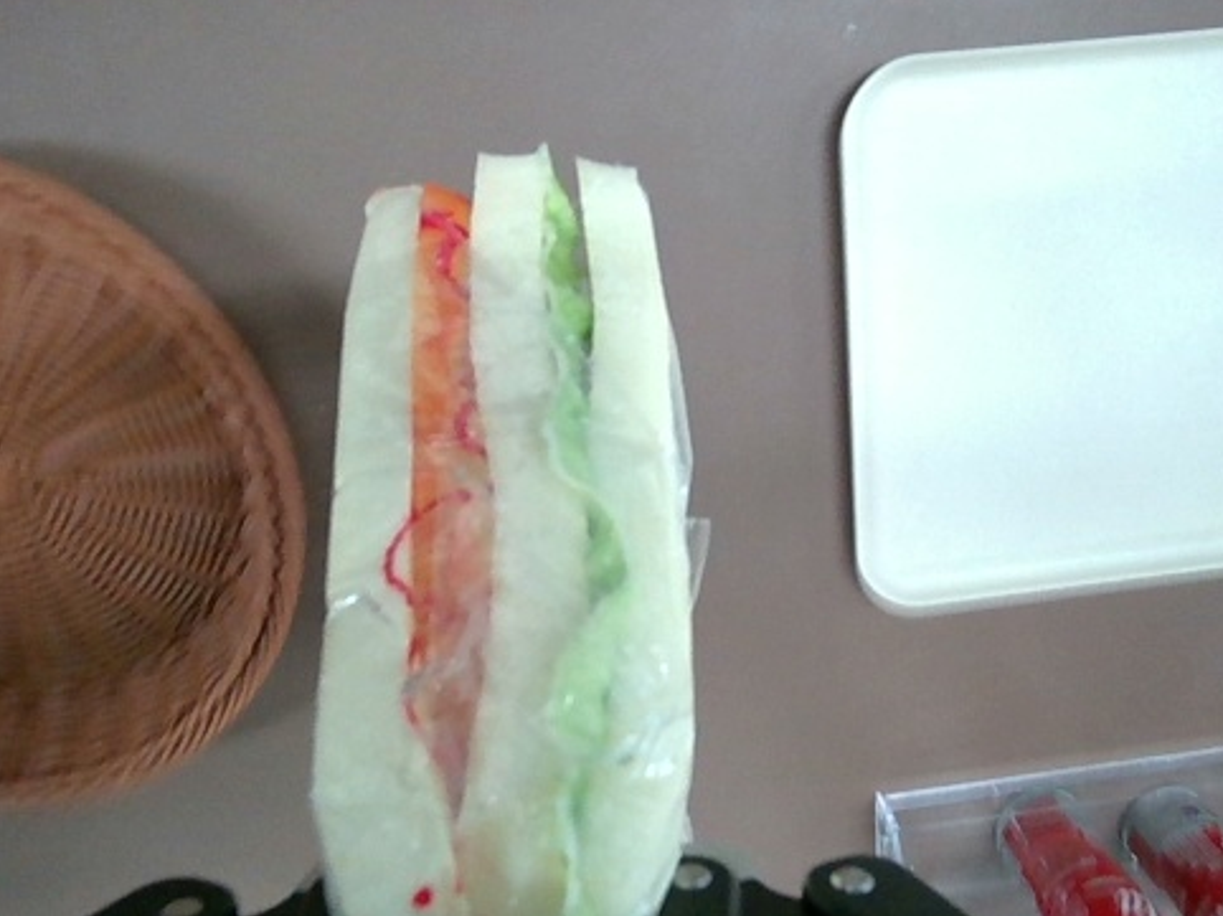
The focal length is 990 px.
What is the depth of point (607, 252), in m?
0.124
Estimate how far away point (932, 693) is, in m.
0.538
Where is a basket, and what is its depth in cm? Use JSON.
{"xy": [34, 480], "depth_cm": 44.6}
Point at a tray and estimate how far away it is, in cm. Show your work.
Pixel: (1176, 300)
Edges: (1146, 36), (1194, 577)
Size in the image = sqrt((1194 - 1146)^2 + (577 - 36)^2) = 543 px
Physical size ≈ 27.3 cm
Depth = focal length * physical size / size in the image = 990 * 27.3 / 543 = 49.8 cm
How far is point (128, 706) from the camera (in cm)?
47.1
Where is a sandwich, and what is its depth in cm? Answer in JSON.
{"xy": [506, 602], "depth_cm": 10.3}
